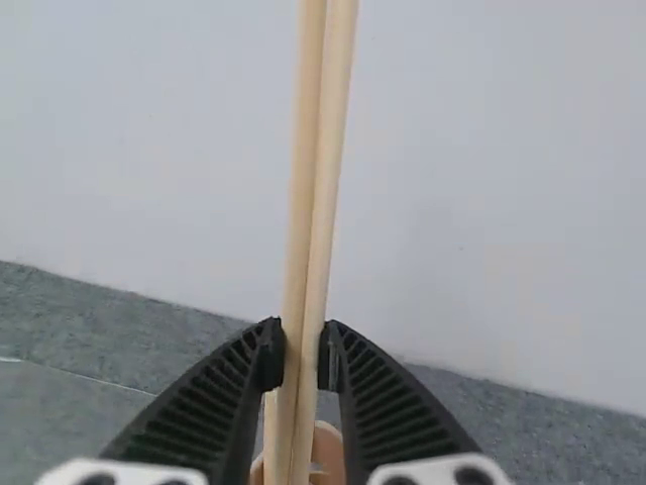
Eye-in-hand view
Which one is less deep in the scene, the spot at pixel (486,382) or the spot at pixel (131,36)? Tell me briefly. The spot at pixel (131,36) is nearer.
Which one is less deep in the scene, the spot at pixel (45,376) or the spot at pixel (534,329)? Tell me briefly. The spot at pixel (45,376) is nearer.
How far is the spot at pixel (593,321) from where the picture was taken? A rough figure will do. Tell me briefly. About 40cm from the camera.
